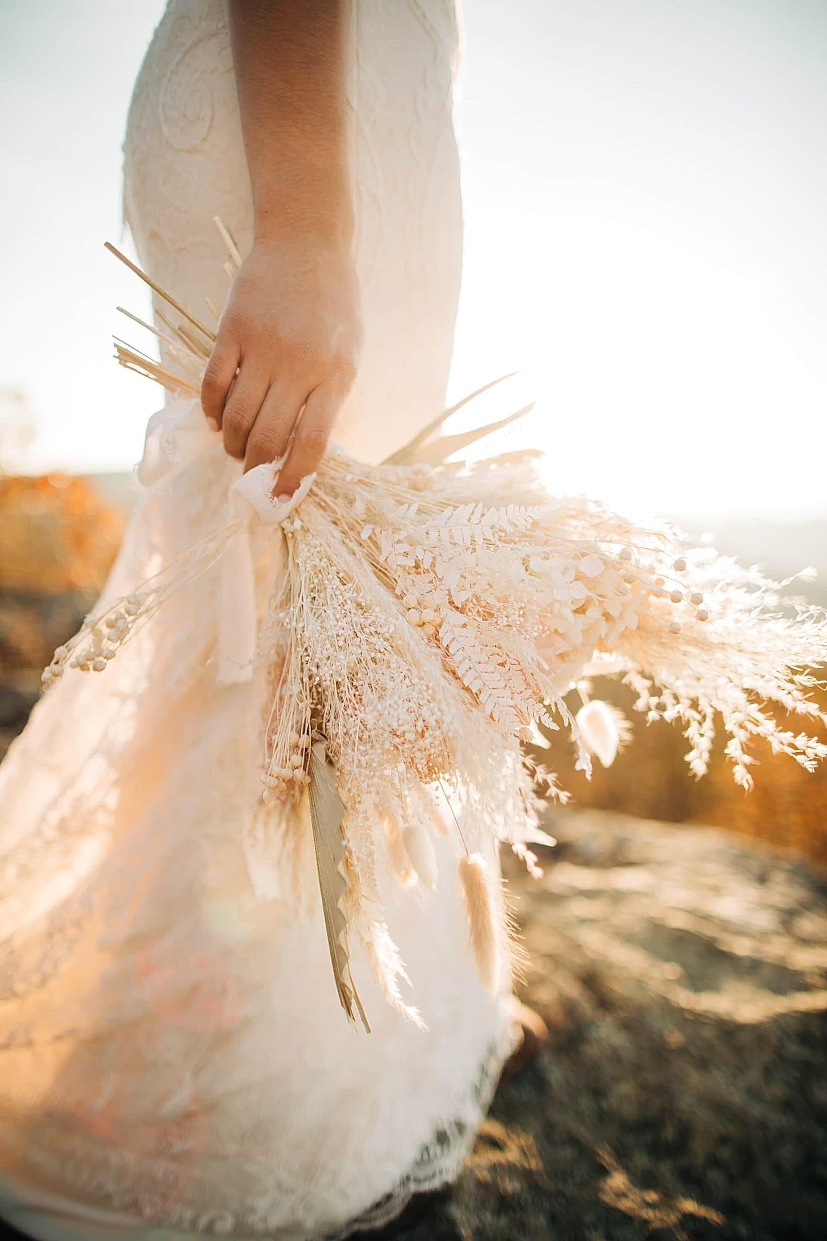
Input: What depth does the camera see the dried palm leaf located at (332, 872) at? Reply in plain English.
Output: Seen from the camera, the dried palm leaf located at (332, 872) lies at a depth of 37.2 cm.
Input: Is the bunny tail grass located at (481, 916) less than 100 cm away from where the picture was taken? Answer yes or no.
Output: yes
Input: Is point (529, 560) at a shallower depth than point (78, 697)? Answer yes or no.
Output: yes
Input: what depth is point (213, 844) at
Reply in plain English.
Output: By my estimate, point (213, 844) is 46.7 cm from the camera.
